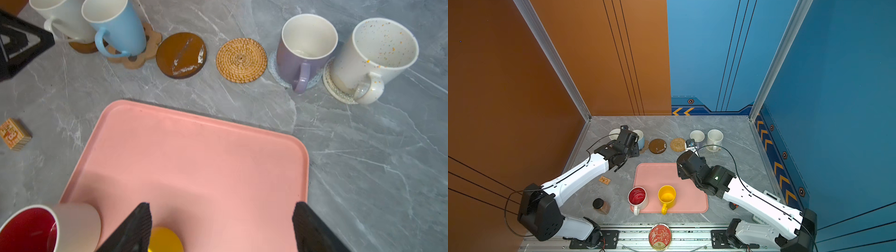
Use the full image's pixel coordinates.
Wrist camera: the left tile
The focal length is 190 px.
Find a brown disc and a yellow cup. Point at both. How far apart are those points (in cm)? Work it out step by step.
Brown disc: at (181, 55), depth ≈ 40.5 cm
Yellow cup: at (166, 247), depth ≈ 23.3 cm
Gap across the image ≈ 26.2 cm
Depth gap = 40.5 - 23.3 = 17.2 cm
Straight-line distance = sqrt(gap across the image^2 + depth gap^2) = sqrt(26.2^2 + 17.2^2) = 31.3 cm
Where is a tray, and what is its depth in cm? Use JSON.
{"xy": [195, 159], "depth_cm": 32.7}
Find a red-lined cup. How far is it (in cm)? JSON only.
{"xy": [25, 241], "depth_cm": 25.7}
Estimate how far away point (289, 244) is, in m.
0.271
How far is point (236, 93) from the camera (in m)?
0.375
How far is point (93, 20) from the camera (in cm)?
35.0
